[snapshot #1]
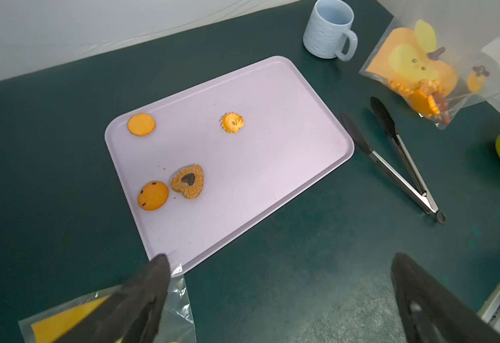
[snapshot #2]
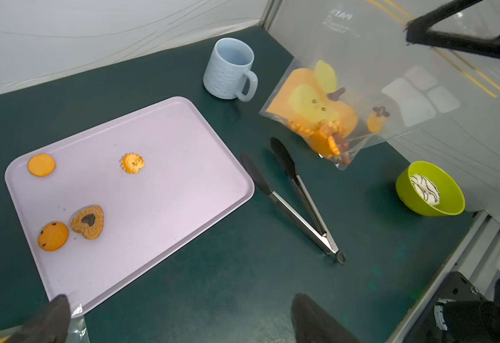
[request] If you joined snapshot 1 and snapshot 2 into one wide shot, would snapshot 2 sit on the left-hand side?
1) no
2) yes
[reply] 1
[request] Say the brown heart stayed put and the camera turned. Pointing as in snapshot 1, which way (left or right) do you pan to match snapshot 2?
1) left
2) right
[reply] 2
